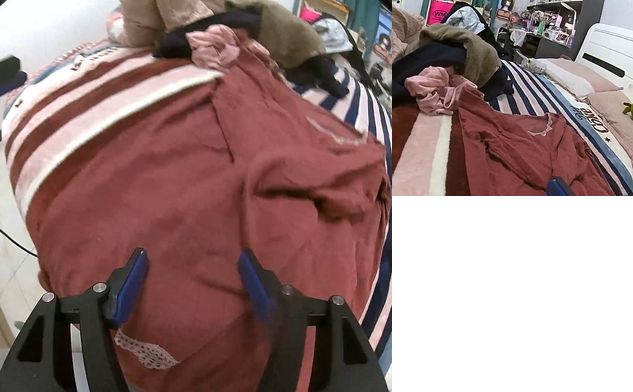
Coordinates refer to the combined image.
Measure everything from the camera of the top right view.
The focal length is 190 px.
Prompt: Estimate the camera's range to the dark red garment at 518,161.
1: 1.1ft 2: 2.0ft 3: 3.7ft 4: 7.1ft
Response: 1: 1.1ft

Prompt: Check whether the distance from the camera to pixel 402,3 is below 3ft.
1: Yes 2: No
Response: 2: No

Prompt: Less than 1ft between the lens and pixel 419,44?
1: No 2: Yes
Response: 1: No

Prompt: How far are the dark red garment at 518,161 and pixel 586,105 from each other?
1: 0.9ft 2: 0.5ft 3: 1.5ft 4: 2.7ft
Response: 4: 2.7ft

